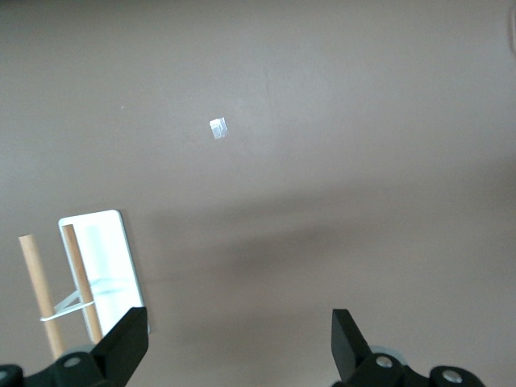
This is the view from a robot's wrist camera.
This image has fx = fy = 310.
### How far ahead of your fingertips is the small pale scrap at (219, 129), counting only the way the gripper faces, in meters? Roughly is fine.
0.36

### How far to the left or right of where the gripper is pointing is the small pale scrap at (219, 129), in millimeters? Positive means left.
57

